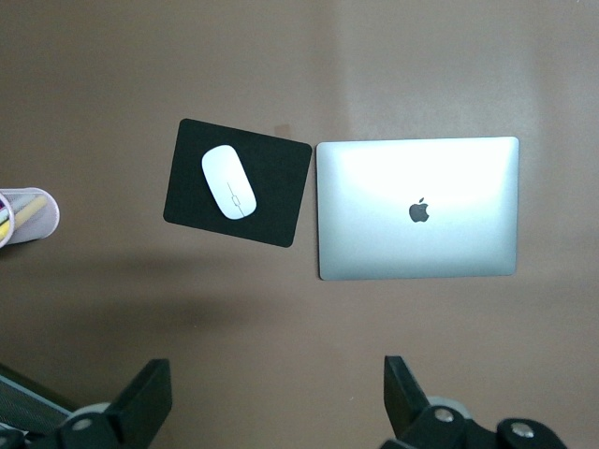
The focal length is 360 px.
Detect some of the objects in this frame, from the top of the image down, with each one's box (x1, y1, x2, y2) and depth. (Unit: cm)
black mouse pad: [164, 119, 312, 247]; 55.1 cm
silver laptop: [316, 137, 519, 280]; 54.7 cm
white computer mouse: [201, 145, 256, 220]; 53.5 cm
white mesh pen holder: [0, 188, 60, 247]; 51.4 cm
yellow marker: [0, 196, 47, 240]; 52.5 cm

